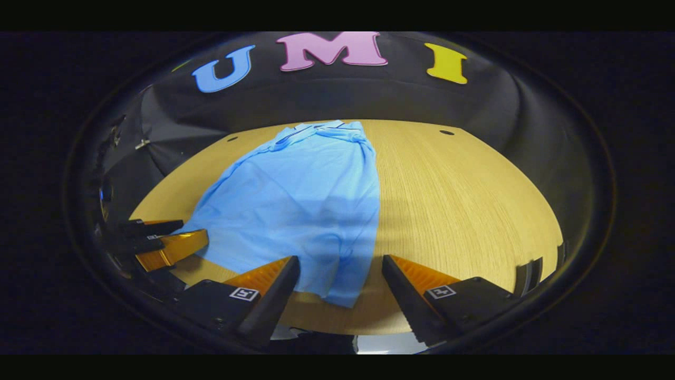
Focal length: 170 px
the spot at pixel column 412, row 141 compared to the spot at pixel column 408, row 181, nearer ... The spot at pixel column 408, row 181
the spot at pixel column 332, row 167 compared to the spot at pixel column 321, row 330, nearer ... The spot at pixel column 321, row 330
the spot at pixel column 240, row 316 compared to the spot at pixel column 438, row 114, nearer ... The spot at pixel column 240, row 316
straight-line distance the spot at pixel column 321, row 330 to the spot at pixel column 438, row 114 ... 808 millimetres
